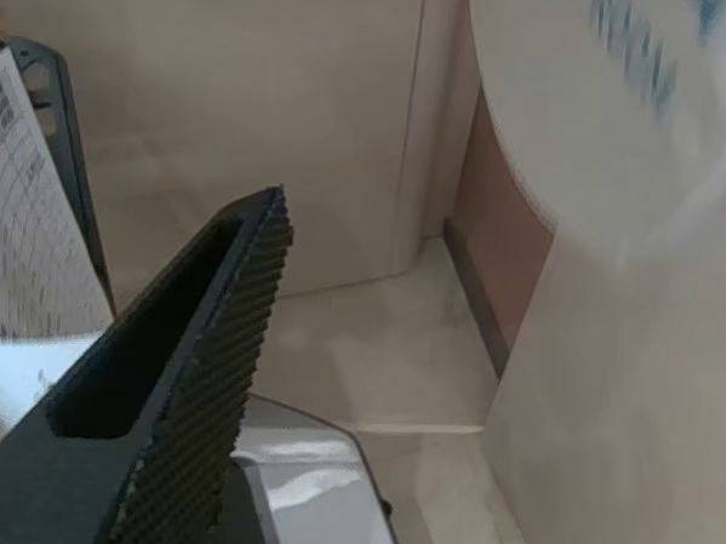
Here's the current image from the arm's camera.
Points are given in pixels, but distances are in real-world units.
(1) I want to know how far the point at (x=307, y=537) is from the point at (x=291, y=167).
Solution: approx. 0.451 meters
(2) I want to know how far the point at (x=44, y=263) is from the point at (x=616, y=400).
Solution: approx. 0.452 meters
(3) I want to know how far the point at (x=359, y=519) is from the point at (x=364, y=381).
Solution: approx. 0.383 meters
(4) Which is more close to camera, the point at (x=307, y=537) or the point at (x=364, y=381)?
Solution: the point at (x=307, y=537)
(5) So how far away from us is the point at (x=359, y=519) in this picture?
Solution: approx. 0.696 meters
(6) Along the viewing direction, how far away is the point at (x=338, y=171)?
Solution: approx. 0.993 meters
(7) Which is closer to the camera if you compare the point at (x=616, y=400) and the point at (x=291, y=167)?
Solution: the point at (x=616, y=400)
